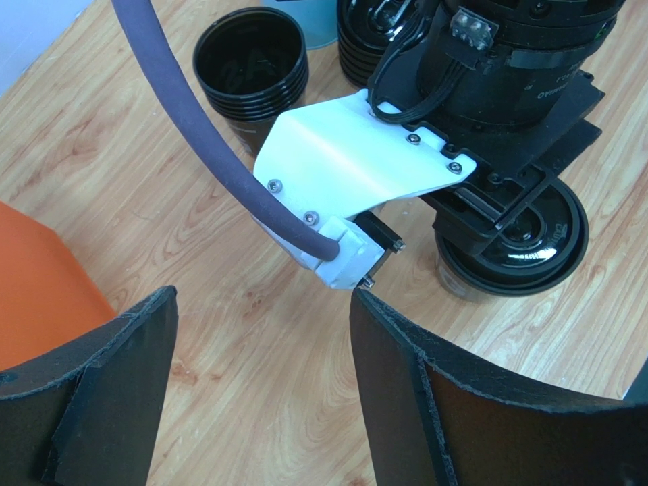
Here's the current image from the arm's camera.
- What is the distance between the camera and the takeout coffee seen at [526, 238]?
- The takeout coffee seen at [526, 238] sits 10.5 inches from the camera.
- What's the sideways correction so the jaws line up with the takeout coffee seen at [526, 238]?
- Centering the tool tip on the takeout coffee seen at [526, 238] calls for a sideways translation of 6.3 inches right.
